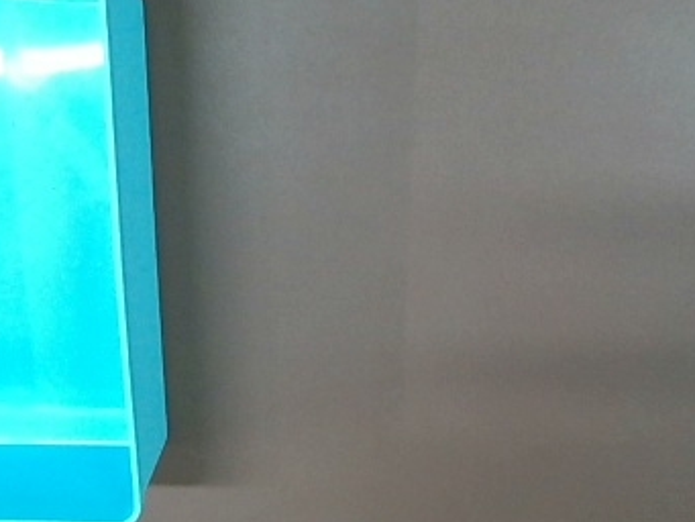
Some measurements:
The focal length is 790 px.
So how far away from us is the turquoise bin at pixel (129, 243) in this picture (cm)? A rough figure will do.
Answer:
Somewhere near 48 centimeters.
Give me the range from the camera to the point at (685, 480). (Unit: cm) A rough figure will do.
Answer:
It's roughly 56 centimeters from the lens.
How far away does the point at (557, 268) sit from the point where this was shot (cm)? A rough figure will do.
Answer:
53 centimeters from the camera.
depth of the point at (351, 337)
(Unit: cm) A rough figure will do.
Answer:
Depth: 55 centimeters.
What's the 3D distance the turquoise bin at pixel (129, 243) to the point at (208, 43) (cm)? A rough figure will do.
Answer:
About 14 centimeters.
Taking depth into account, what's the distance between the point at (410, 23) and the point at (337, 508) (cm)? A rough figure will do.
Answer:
Close to 34 centimeters.
